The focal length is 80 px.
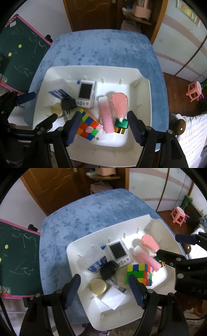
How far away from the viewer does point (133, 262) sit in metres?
0.238

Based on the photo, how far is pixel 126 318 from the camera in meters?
0.134

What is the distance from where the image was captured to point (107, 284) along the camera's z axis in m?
0.216

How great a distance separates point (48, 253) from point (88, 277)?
0.722 ft

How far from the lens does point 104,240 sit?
240 mm

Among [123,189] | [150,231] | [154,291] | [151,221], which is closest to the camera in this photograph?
[154,291]

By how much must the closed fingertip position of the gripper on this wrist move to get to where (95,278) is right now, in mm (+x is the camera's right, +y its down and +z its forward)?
(-26, 38, 105)

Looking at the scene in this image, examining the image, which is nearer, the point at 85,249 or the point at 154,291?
the point at 154,291

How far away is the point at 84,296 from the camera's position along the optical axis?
0.167 metres

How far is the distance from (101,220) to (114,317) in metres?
0.352

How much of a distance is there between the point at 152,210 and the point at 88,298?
468mm

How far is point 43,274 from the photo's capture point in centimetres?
26.2

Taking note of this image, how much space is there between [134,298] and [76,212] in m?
0.457

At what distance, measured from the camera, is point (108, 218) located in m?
0.315

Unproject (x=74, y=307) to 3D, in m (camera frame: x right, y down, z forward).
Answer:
(-0.097, 0.178, 0.207)

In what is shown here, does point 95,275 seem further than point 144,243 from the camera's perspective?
Yes

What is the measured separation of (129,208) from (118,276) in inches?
12.53

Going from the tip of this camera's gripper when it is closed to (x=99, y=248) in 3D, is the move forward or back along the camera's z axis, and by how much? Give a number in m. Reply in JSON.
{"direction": "forward", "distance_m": 0.052}

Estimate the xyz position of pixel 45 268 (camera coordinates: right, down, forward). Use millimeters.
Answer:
(-252, 59, 270)

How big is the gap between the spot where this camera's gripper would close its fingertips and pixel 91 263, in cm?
4.9

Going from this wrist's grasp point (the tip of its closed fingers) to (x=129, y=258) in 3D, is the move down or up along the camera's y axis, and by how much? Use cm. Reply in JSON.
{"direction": "up", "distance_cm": 2.3}

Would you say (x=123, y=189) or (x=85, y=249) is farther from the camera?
(x=123, y=189)

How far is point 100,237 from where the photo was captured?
223mm

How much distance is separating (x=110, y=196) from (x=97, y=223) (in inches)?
9.23

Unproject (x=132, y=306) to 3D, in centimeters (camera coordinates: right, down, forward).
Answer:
(8.4, 15.2, 18.3)

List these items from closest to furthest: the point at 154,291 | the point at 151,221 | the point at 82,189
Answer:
the point at 154,291 → the point at 151,221 → the point at 82,189
